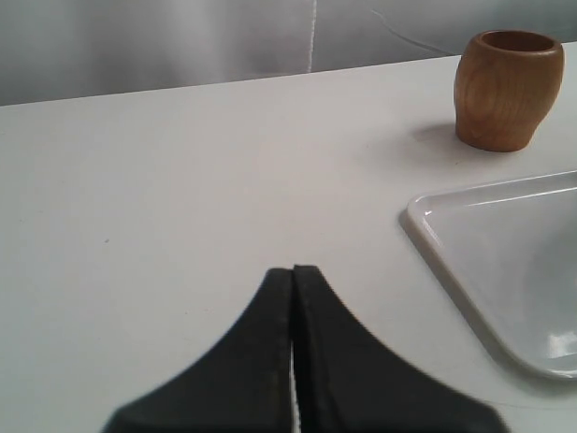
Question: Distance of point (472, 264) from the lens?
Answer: 34.0 cm

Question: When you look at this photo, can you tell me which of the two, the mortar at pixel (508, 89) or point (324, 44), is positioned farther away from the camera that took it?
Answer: Point (324, 44)

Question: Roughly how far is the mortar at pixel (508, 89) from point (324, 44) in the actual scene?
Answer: 34.4 cm

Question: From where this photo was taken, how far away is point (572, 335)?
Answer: 28.7 cm

